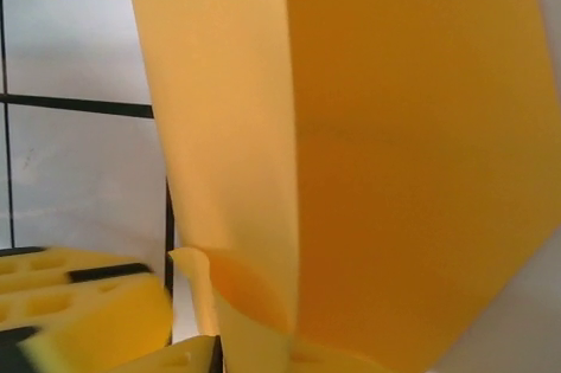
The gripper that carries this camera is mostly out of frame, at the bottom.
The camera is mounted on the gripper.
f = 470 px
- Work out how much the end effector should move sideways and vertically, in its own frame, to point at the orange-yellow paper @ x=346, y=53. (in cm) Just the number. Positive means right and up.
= 2.0, 5.5
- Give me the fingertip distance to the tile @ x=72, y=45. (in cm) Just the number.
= 11.8
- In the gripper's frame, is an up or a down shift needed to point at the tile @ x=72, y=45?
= up
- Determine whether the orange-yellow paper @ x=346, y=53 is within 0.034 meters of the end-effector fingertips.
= No.
